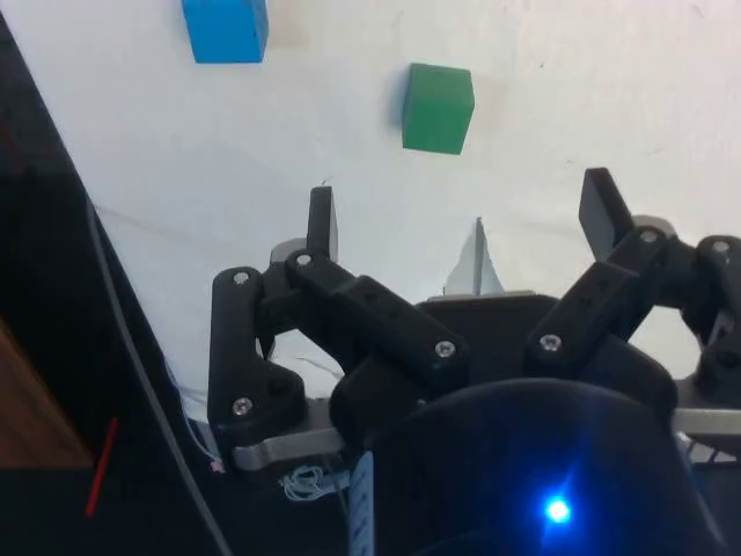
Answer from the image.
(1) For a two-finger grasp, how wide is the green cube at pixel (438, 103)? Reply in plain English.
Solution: I'd say 5.5 cm.
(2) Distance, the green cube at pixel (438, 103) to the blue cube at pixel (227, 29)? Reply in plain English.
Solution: Straight line: 16.3 cm.
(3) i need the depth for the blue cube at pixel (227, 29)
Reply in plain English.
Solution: It's about 50.3 cm away.
